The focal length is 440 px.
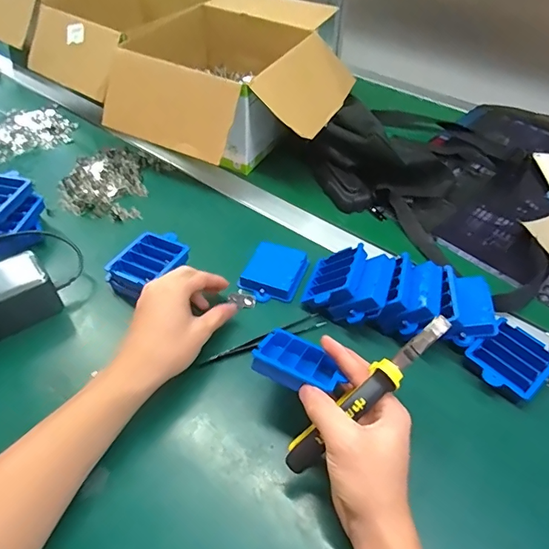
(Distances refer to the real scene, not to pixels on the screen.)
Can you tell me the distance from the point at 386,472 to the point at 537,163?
1.772 ft

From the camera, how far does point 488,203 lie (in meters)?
0.594

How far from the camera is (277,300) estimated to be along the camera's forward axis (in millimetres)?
484

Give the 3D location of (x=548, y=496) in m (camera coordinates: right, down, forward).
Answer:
(0.216, 0.175, 0.349)

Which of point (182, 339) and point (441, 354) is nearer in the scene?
point (182, 339)

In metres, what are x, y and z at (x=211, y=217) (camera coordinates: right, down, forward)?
(-0.081, -0.074, 0.576)

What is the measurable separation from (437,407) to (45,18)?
31.05 inches

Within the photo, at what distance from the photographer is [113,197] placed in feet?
1.955

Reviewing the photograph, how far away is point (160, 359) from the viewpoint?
368mm

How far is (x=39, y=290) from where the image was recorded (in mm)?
436

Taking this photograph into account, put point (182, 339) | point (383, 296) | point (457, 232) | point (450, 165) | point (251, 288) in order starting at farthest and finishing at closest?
point (450, 165)
point (457, 232)
point (251, 288)
point (383, 296)
point (182, 339)

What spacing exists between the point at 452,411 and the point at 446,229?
0.246 m

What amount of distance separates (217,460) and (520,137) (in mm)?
661

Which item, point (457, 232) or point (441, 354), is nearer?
point (441, 354)

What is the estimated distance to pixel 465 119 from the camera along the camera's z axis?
2.403ft

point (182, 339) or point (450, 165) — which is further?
point (450, 165)

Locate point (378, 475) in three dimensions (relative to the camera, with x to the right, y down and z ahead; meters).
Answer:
(0.070, 0.135, 0.298)

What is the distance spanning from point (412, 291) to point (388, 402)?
0.135 meters

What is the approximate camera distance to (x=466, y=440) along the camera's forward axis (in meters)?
0.387

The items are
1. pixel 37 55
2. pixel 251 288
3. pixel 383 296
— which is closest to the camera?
pixel 383 296

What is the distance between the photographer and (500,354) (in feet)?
1.383

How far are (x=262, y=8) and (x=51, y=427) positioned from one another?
0.695 metres

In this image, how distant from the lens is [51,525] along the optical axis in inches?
12.36
